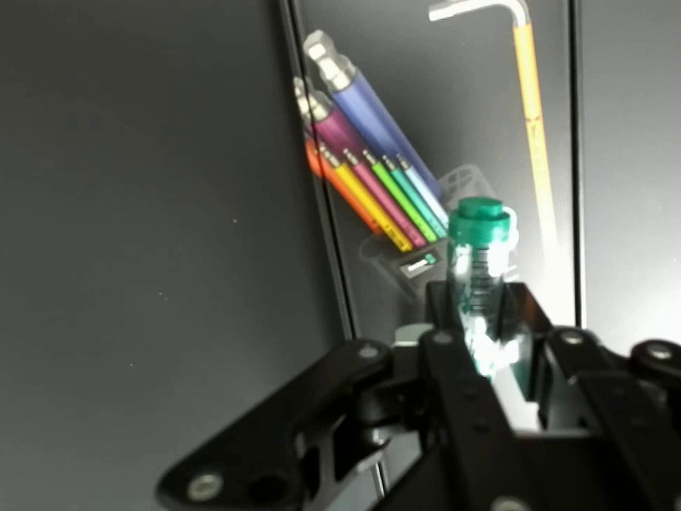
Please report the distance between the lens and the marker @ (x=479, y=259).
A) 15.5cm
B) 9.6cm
A)
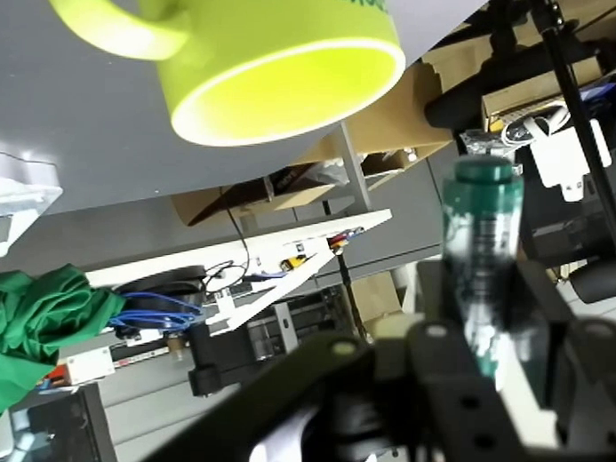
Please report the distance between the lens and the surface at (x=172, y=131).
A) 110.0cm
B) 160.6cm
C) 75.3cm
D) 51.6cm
D)
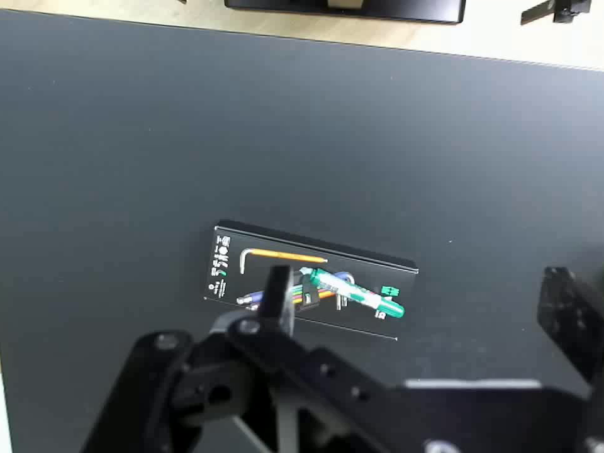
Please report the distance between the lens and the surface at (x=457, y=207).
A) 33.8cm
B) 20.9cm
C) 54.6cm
C)
